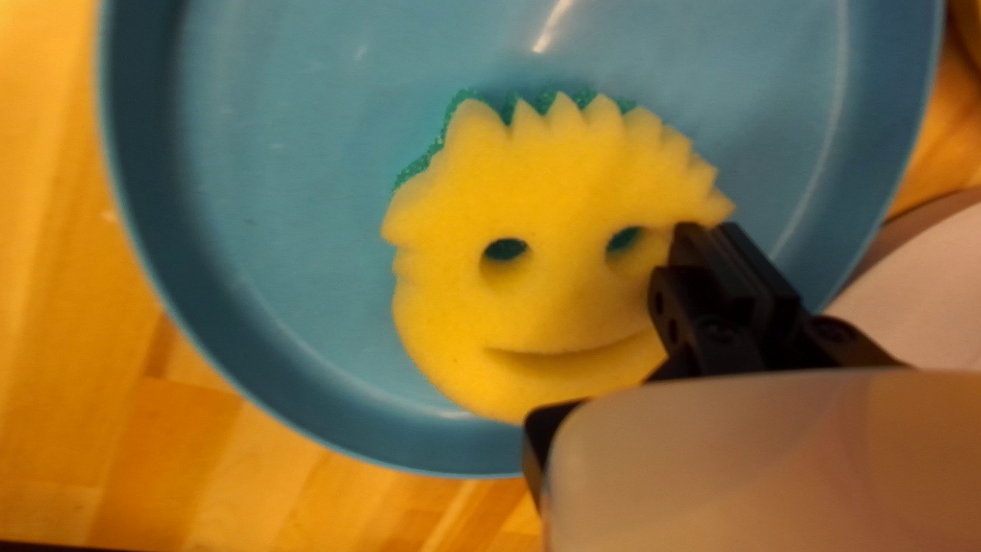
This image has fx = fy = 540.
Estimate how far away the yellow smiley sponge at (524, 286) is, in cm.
15.8
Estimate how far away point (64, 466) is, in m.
0.197
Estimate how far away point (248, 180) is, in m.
0.159
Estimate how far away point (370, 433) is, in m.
0.204
